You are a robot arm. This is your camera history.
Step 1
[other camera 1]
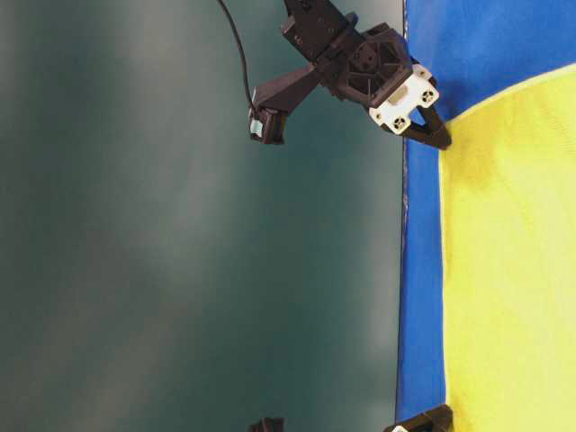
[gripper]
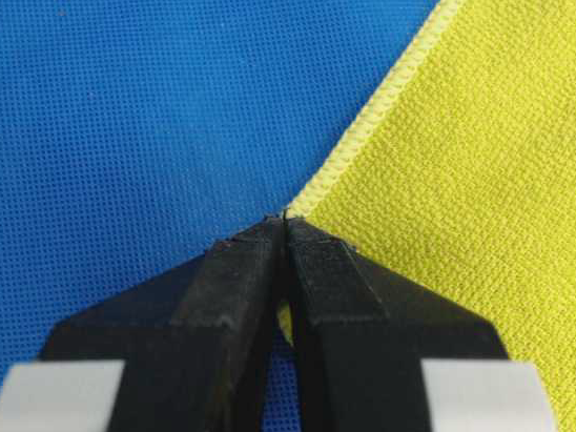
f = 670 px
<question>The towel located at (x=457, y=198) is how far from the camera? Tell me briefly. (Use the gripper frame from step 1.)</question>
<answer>It's 17.2 centimeters away.</answer>
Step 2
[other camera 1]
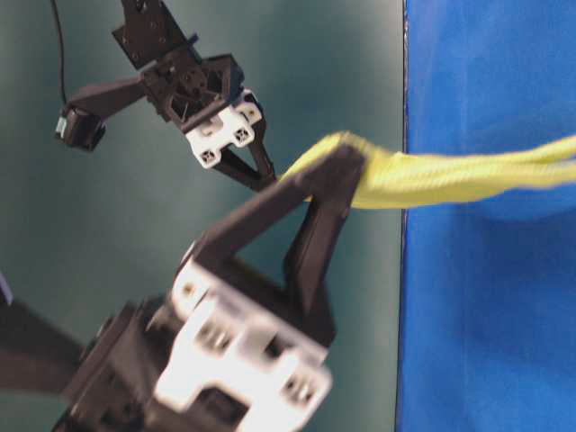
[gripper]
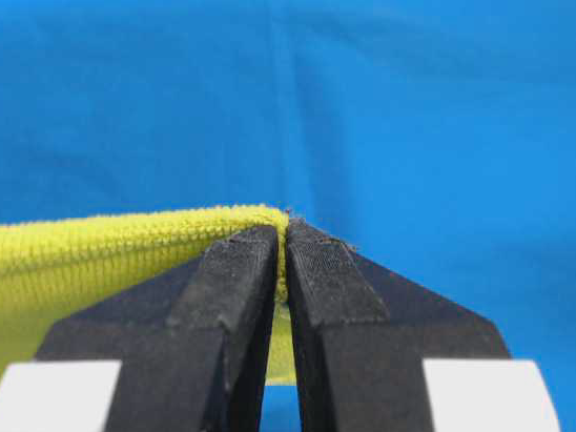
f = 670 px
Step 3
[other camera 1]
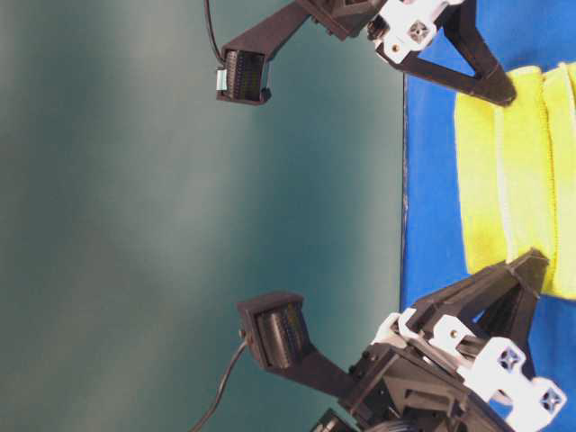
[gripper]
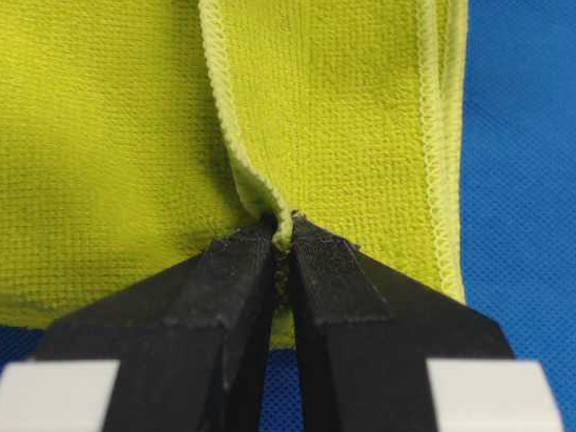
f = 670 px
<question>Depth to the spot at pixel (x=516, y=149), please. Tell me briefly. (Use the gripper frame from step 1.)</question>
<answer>The camera is 17.7 centimeters from the spot at pixel (x=516, y=149).</answer>
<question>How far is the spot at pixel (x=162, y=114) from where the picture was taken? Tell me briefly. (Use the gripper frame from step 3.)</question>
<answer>I'd estimate 14.3 centimeters.</answer>
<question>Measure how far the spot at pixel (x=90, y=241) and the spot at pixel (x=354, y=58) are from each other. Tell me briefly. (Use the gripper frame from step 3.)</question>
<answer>Around 6.7 centimeters.</answer>
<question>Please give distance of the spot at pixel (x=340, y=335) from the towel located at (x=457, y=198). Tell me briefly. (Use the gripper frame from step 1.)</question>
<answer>Approximately 9.9 centimeters.</answer>
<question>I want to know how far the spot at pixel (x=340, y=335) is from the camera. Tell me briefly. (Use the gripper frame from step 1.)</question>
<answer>The depth is 8.2 centimeters.</answer>
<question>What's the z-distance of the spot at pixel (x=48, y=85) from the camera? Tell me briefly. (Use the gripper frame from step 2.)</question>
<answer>31.4 centimeters, roughly.</answer>
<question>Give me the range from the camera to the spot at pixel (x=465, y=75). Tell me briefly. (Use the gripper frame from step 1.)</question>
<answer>It's 18.4 centimeters away.</answer>
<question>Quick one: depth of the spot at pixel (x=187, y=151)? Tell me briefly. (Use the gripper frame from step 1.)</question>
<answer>Close to 17.0 centimeters.</answer>
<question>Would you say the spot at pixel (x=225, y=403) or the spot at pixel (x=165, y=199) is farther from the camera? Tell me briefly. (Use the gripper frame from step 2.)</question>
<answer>The spot at pixel (x=165, y=199), I'd say.</answer>
